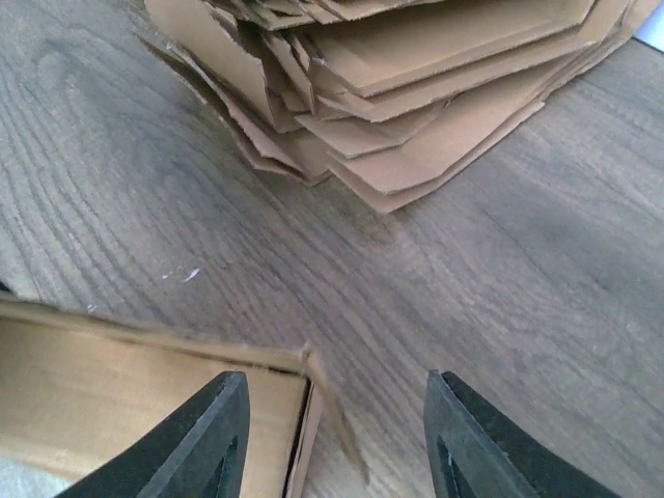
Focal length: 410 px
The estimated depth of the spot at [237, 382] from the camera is 8.5 cm.
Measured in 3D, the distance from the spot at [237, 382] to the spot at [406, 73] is 28.6 cm.
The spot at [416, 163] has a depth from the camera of 29.0 cm.
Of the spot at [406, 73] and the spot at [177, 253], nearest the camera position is the spot at [177, 253].
